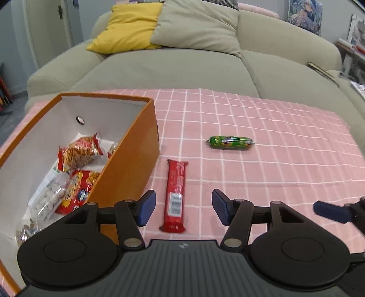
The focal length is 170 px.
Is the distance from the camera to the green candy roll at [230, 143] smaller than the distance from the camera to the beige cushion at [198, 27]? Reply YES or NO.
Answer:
YES
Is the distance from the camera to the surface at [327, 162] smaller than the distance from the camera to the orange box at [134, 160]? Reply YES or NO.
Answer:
NO
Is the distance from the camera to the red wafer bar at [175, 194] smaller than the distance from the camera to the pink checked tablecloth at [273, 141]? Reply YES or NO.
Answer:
YES
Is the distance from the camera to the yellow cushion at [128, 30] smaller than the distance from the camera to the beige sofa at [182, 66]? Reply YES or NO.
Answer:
NO
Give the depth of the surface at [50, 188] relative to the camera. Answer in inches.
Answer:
8.2
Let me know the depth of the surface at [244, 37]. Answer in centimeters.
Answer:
80.1
